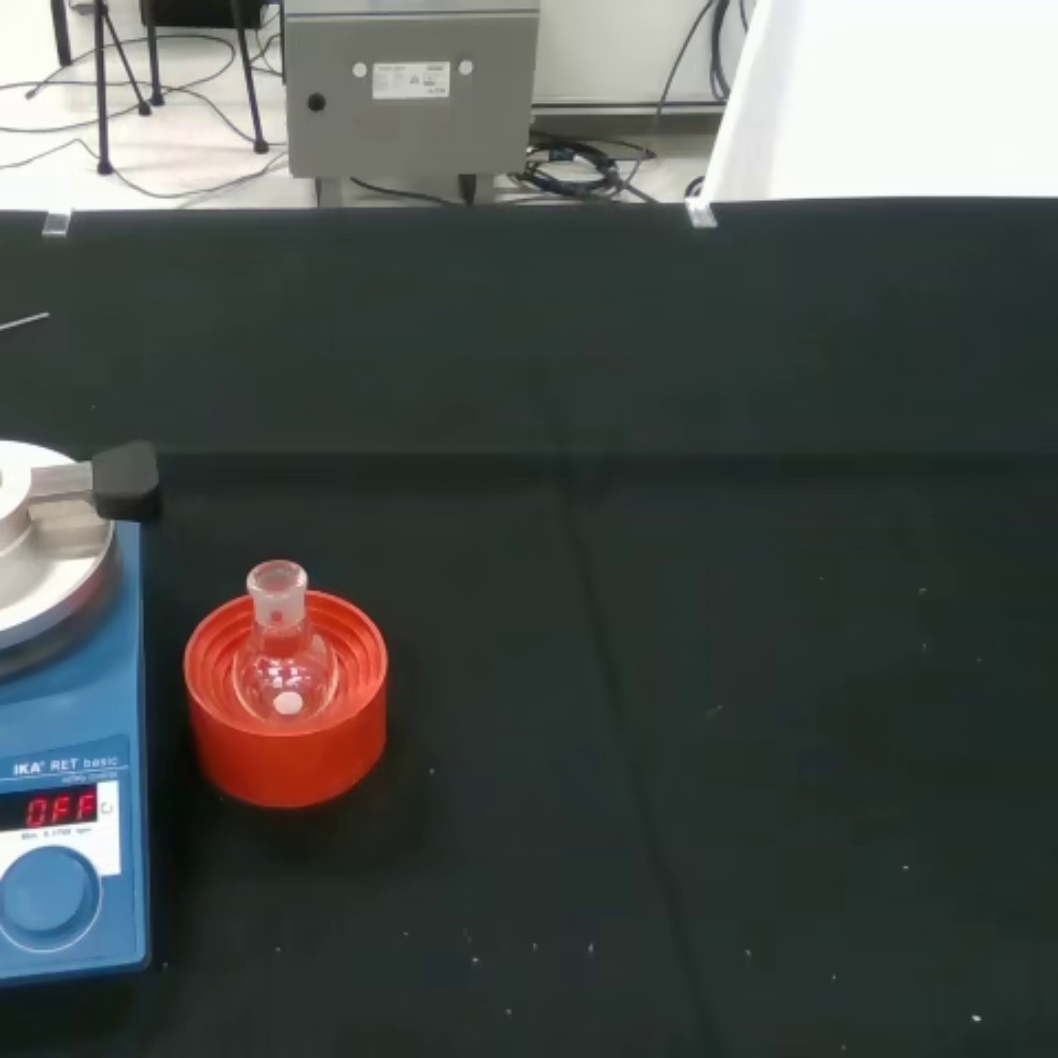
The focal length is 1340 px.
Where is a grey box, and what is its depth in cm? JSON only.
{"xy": [408, 84], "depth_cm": 231.5}
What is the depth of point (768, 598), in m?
0.726
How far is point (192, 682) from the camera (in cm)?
60.9
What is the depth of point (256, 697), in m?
0.609
